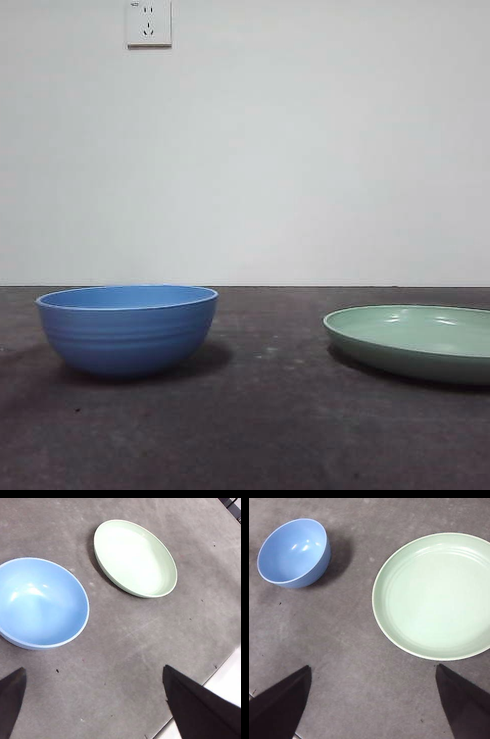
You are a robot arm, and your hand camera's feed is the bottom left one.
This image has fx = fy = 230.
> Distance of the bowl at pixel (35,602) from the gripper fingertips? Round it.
My estimate: 25 centimeters.
